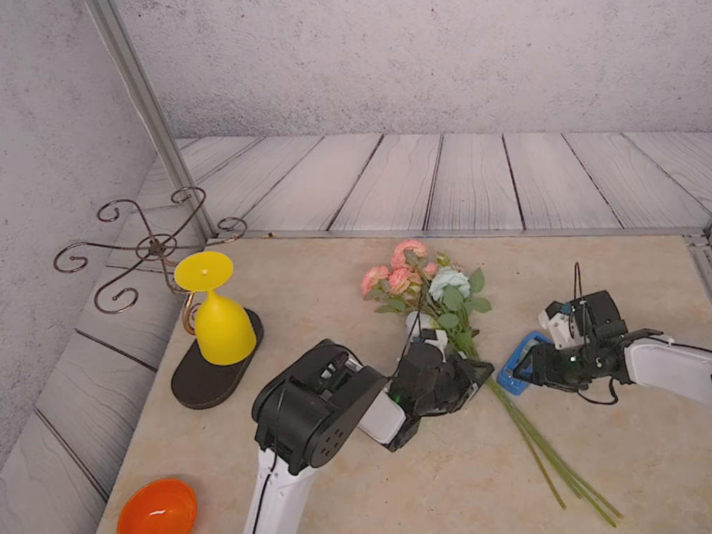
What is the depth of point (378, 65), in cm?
97.5
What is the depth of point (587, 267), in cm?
117.6
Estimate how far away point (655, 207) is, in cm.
123.4
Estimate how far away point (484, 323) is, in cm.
107.0
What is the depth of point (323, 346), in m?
0.632
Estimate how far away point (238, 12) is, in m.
0.898
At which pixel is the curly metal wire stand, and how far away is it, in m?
(161, 247), 0.783 m
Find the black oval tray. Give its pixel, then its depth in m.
(185, 369), 0.992 m
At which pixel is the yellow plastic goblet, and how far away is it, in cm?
(225, 334), 78.1 cm
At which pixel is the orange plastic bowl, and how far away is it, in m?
(158, 517), 0.815 m
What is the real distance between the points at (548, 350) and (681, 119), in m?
0.554
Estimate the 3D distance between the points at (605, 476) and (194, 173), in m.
0.998
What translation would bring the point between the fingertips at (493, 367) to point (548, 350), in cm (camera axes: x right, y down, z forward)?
7.8, -4.7, -10.8
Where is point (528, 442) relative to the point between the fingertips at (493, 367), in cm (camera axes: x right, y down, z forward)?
5.0, 11.4, -7.7
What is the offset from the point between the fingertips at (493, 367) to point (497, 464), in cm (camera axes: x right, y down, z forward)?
-0.3, 14.7, -8.8
